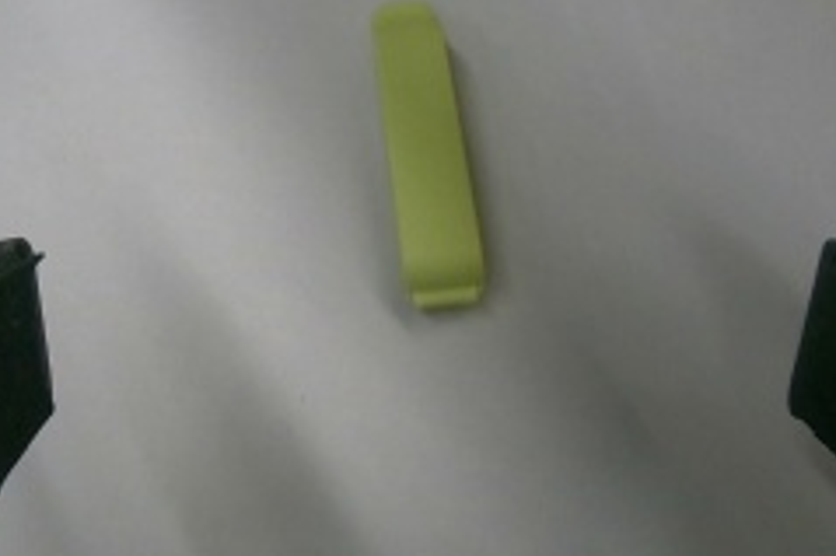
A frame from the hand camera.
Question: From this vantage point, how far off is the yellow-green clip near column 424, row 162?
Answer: 13.0 centimetres

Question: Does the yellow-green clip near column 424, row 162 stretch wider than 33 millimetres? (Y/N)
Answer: N

